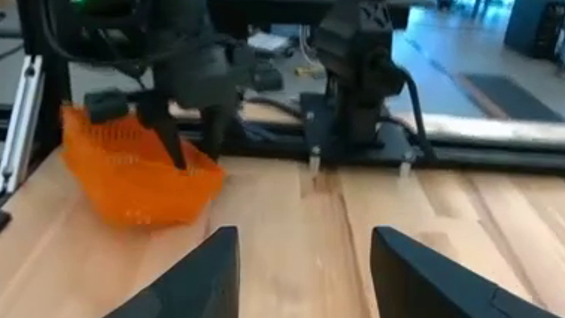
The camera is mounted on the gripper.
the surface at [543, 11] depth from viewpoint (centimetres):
445
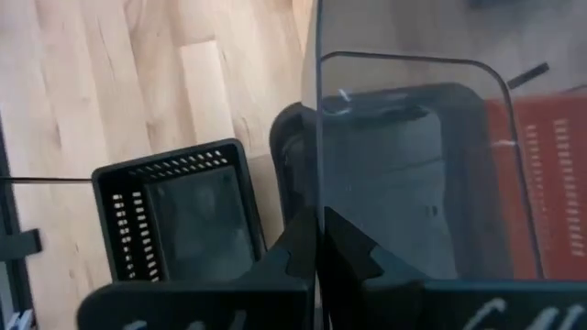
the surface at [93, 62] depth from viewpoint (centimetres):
32
